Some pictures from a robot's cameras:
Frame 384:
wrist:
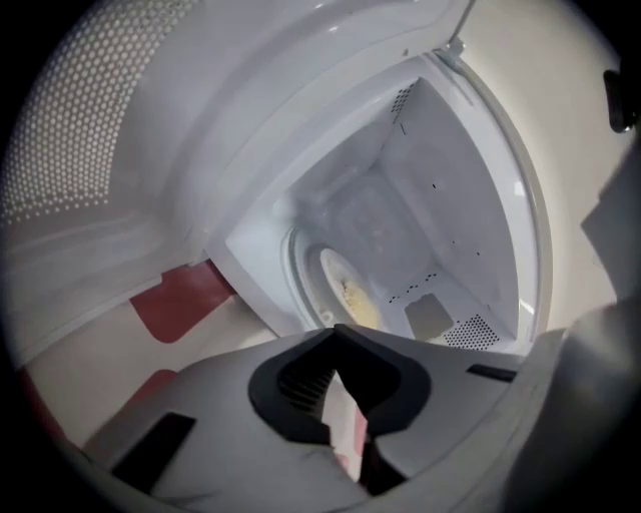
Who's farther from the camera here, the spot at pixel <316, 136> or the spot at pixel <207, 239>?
The spot at pixel <207, 239>.
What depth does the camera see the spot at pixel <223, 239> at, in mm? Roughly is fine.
102 mm.
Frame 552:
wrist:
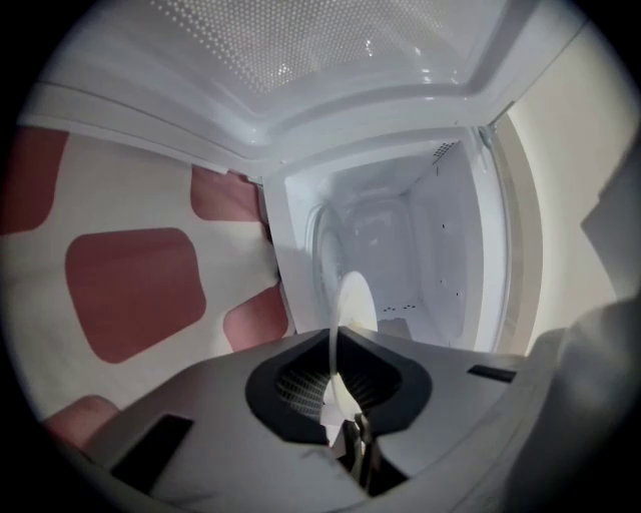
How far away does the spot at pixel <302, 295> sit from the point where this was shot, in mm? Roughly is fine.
152 mm.
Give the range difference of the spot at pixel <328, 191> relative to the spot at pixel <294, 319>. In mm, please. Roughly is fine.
88 mm.
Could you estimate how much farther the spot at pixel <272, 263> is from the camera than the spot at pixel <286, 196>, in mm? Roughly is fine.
28 mm.
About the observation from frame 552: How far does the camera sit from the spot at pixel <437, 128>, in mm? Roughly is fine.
87 mm.
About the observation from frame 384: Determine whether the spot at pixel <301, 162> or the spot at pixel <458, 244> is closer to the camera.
The spot at pixel <301, 162>.
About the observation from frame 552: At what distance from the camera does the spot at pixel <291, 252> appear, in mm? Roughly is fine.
148 mm.
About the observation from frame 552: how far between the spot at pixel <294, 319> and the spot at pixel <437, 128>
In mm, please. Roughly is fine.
228 mm.
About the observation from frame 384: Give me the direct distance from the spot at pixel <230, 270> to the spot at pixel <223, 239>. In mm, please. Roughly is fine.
25 mm.
